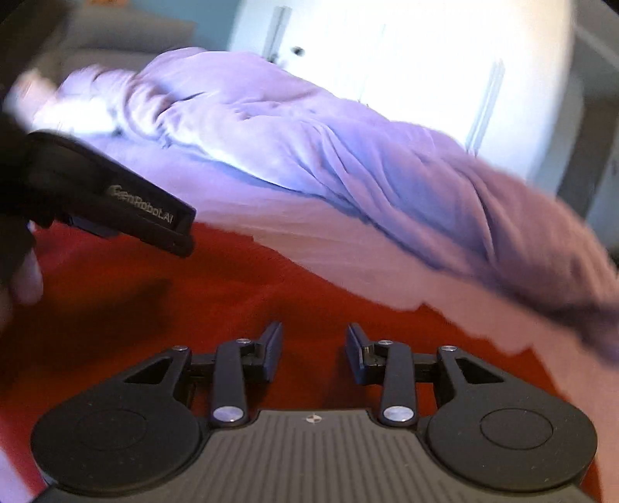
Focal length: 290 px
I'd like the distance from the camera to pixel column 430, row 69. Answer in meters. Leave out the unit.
1.461
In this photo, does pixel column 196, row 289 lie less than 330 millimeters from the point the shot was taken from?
yes
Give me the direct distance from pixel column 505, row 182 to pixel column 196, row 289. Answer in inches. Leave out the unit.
16.4
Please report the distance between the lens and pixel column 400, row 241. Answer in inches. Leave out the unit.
15.1
